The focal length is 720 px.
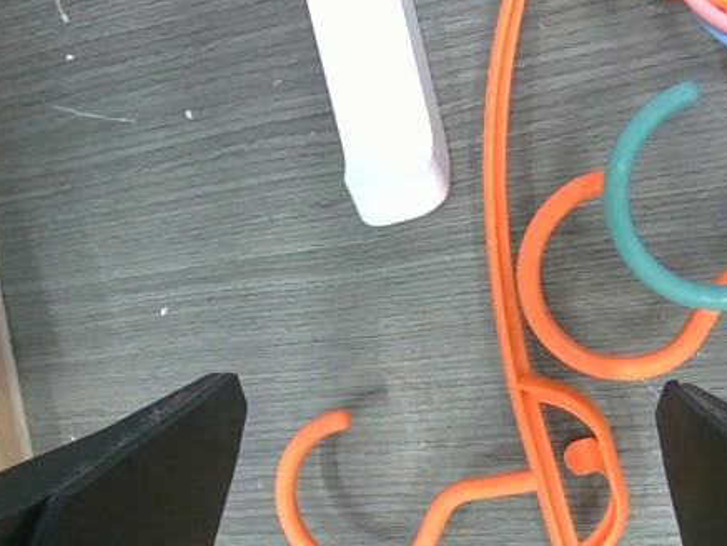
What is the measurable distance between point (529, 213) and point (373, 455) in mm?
100

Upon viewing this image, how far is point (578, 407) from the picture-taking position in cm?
20.7

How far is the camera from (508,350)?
0.708ft

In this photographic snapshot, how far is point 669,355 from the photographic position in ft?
0.623

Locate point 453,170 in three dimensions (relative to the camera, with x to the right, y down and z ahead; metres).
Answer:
(0.030, -0.034, 0.237)

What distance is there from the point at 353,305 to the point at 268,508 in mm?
85

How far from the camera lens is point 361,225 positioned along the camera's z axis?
25.0 centimetres

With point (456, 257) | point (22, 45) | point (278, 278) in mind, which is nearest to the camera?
point (456, 257)

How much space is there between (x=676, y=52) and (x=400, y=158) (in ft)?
0.291

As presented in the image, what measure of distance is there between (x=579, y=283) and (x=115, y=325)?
0.582ft

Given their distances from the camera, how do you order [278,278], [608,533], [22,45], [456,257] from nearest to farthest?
[608,533]
[456,257]
[278,278]
[22,45]

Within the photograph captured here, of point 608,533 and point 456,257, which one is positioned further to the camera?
point 456,257

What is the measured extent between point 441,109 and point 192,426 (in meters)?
0.147

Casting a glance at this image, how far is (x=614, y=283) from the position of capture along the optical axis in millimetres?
218

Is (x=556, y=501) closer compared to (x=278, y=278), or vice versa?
(x=556, y=501)

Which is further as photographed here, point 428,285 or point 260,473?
point 260,473

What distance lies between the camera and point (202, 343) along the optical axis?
0.907 feet

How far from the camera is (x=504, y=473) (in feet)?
0.722

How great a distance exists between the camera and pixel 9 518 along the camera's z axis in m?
0.080

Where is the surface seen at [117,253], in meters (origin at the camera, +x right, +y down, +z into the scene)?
(-0.092, -0.007, 0.288)

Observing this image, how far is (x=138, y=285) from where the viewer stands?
28.5cm

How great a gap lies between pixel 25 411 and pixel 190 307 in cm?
9.1

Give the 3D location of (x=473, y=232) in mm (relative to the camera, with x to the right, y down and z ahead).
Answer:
(37, -13, 235)
